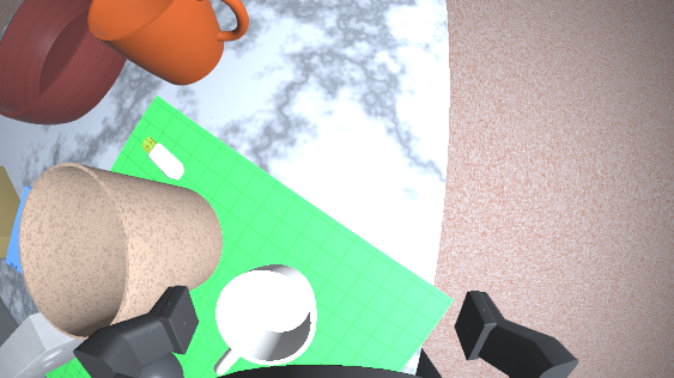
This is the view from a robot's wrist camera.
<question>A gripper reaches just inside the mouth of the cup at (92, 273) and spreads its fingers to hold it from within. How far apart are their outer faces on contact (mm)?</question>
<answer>94</answer>
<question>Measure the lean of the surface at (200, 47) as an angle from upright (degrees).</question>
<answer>5</answer>
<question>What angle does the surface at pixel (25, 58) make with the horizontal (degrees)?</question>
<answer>80</answer>
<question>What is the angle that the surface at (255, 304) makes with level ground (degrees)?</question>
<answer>0</answer>
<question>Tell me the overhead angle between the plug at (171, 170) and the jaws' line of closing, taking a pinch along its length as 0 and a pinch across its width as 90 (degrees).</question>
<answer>39</answer>
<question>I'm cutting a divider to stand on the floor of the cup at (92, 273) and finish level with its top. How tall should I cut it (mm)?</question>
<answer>134</answer>
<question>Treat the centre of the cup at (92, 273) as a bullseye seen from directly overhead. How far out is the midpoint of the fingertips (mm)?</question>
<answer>142</answer>
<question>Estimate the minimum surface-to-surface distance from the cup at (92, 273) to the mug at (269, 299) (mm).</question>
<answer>25</answer>
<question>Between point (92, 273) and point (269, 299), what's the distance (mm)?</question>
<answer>148</answer>
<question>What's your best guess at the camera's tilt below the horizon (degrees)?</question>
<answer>85</answer>
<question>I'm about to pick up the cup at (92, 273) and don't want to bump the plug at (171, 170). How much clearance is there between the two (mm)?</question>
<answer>6</answer>
